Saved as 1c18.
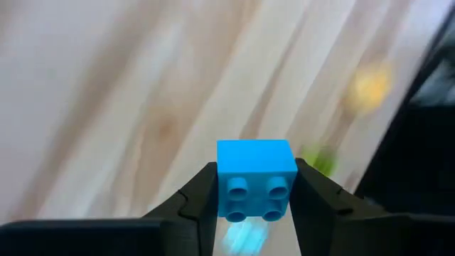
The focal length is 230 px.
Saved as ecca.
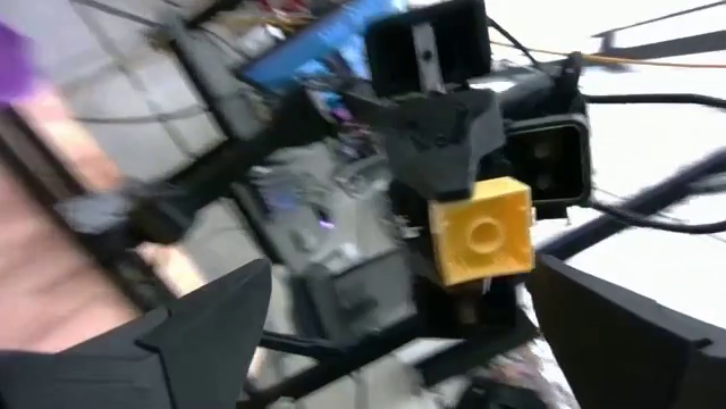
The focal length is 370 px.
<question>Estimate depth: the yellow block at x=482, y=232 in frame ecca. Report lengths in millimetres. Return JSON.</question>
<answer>{"value_mm": 125}</answer>
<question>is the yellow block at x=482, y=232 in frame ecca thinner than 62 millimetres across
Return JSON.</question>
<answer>{"value": true}</answer>
